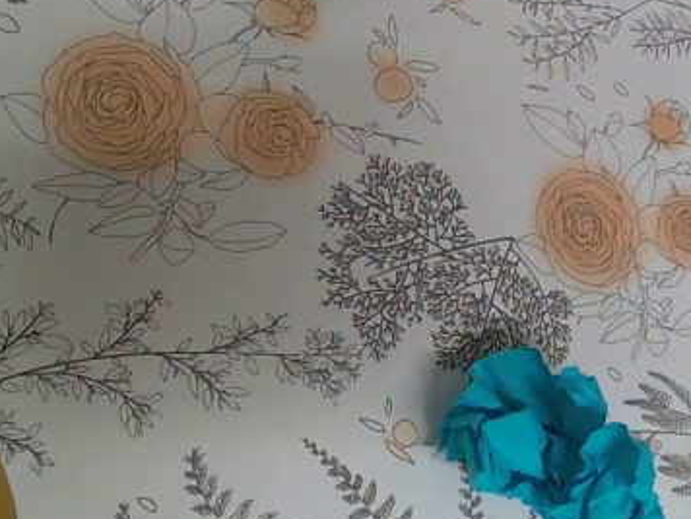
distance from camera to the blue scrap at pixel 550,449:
20.4 cm
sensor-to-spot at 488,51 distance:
24.3 cm
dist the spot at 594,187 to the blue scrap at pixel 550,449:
8.9 cm
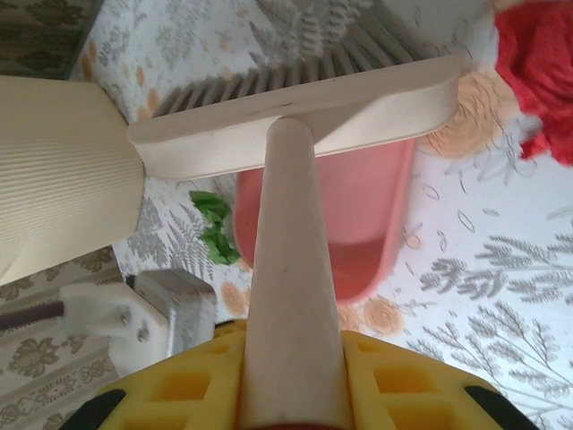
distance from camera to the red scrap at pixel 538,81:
13.7 cm
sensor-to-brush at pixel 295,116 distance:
14.9 cm
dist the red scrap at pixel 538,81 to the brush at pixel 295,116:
9.8 cm
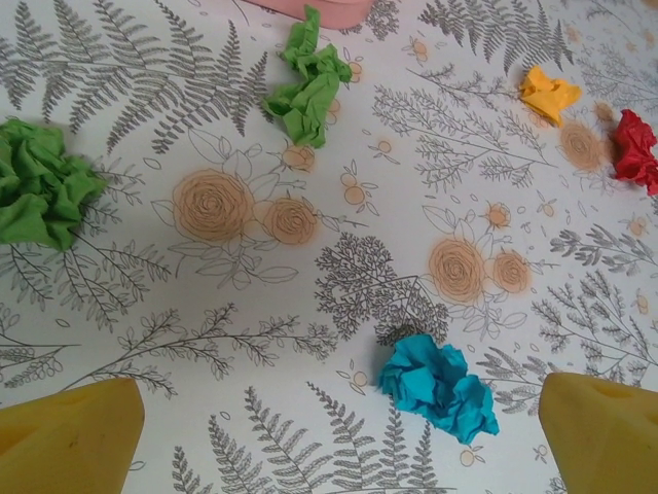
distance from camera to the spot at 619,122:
34.8 cm
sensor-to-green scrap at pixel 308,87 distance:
20.8 cm
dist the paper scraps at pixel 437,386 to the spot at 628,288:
19.2 cm
